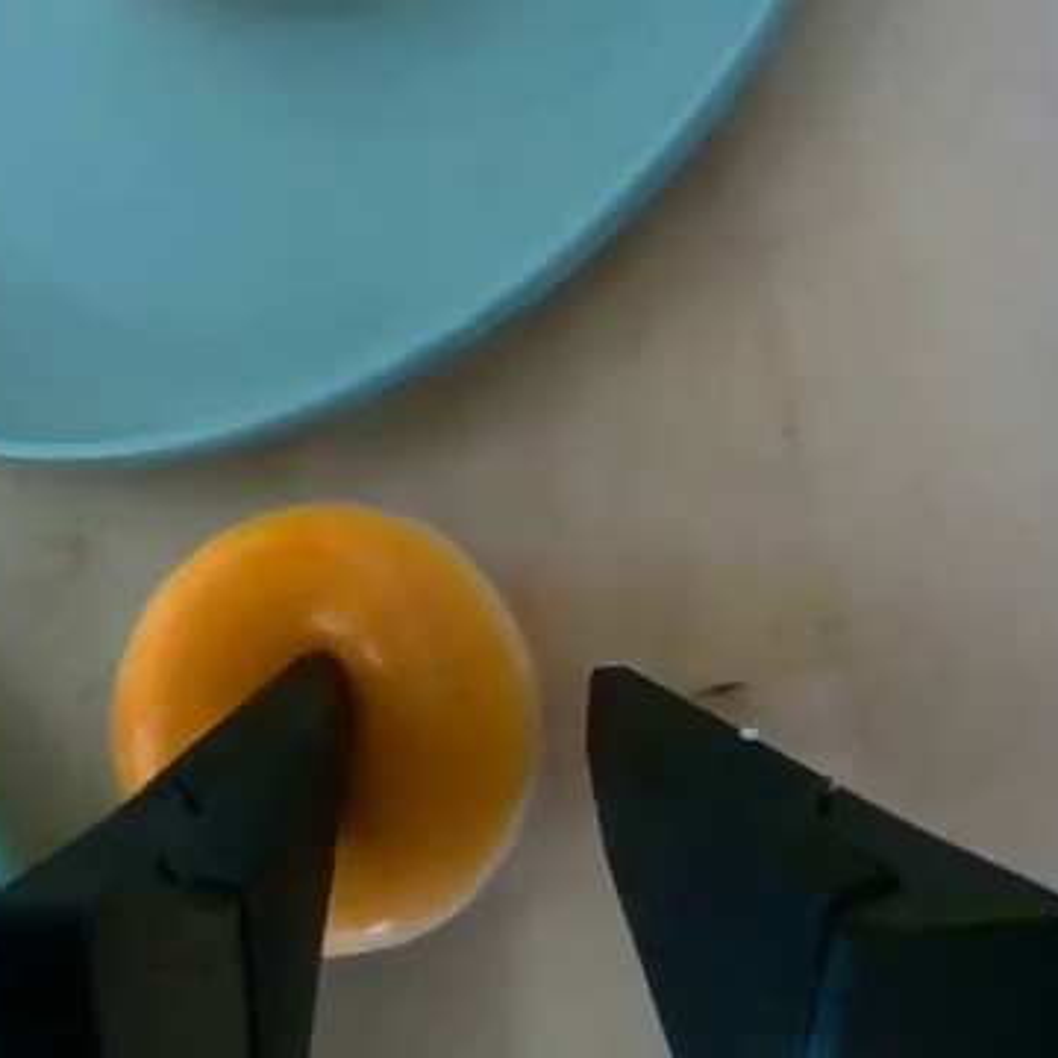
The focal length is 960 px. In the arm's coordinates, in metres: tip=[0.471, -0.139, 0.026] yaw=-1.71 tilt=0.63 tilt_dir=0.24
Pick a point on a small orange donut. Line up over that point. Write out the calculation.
Small orange donut: at (430, 695)
Where the gripper would land: (478, 708)
Error right in the image ≈ -0.003 m
Error up in the image ≈ 0.002 m
Image right, in the arm's axes = (cos(yaw), sin(yaw)) = (cos(-1.71), sin(-1.71)) = (-0.139, -0.990)
Image up, in the arm's axes = (-sin(yaw), cos(yaw)) = (0.990, -0.139)
Move = error right × image right + error up × image up = -0.003 × (-0.139, -0.990) + 0.002 × (0.990, -0.139) = (0.002, 0.003) m
Goal = tip + move = (0.471, -0.139) + (0.002, 0.003) = (0.473, -0.136) m
Length of the move = √(0.002² + 0.003²) = 0.004 m
Lined up before moving (within 0.02 m)? 0.004 < 0.02, so yes
